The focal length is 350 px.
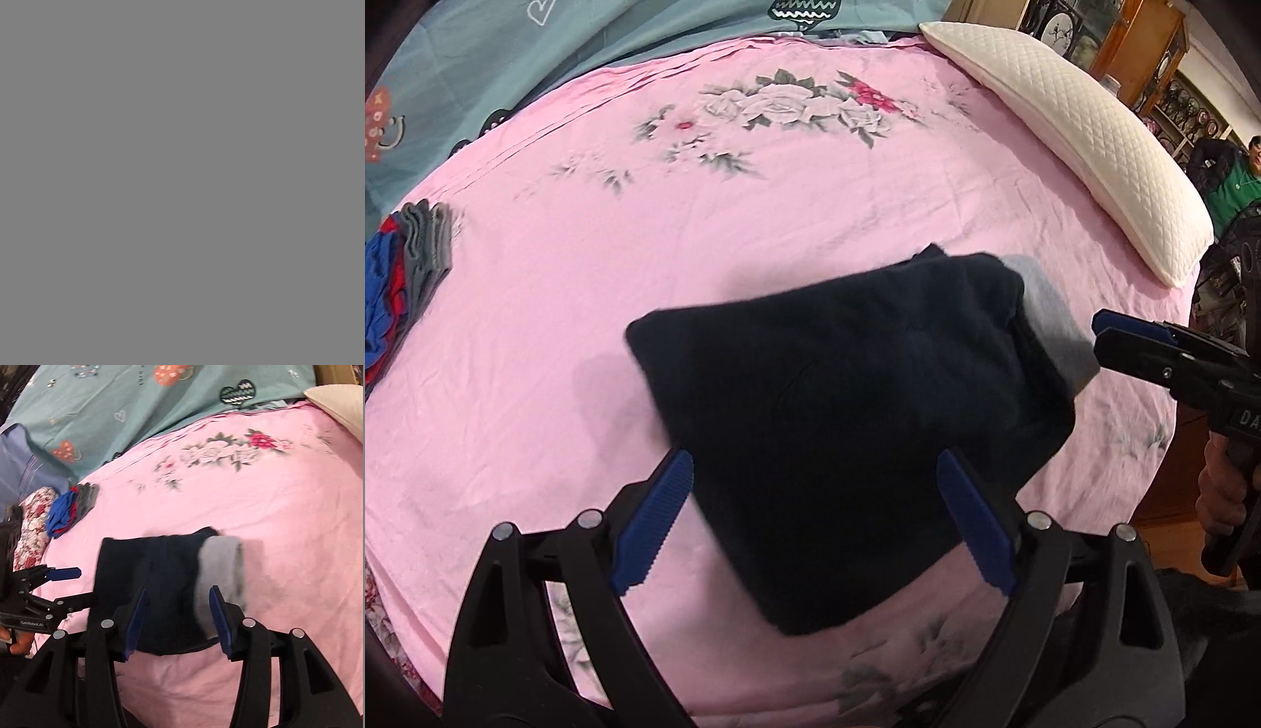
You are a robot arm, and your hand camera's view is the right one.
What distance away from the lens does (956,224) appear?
10.93 inches

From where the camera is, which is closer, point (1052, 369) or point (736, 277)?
point (1052, 369)

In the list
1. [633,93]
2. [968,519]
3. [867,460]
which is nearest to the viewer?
[968,519]

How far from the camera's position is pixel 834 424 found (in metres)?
0.147

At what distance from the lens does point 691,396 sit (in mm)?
150

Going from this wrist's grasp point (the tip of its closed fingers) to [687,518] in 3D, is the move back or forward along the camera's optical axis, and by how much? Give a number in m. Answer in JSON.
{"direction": "forward", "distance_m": 0.032}

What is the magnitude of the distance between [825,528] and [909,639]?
0.321 ft

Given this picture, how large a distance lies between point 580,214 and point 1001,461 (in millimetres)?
354

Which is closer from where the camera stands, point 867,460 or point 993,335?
point 867,460

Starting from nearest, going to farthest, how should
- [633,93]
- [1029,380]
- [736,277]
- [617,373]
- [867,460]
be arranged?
[867,460]
[1029,380]
[617,373]
[736,277]
[633,93]

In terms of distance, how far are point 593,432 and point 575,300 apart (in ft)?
0.324

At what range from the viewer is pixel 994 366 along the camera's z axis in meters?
0.164

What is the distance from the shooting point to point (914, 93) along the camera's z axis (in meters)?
0.400

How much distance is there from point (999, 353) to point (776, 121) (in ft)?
1.008

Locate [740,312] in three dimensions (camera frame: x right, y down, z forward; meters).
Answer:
(-0.034, -0.021, 0.160)

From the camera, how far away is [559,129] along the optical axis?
0.258 meters

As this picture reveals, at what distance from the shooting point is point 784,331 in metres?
0.157

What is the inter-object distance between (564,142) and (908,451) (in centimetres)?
44.3

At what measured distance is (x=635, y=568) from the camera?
0.064 metres

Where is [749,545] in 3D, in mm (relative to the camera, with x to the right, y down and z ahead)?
(-29, 86, 139)

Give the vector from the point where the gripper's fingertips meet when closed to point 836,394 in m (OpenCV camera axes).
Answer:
(0.011, -0.018, 0.019)

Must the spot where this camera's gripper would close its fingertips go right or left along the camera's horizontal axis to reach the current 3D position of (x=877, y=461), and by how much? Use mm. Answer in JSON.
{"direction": "right", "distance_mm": 28}

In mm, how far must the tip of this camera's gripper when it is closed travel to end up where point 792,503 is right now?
32

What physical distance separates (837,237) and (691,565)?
0.784 feet

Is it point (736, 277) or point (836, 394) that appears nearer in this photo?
point (836, 394)

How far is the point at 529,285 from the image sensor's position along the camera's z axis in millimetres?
202

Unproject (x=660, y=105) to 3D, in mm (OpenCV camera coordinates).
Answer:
(-173, -285, 286)
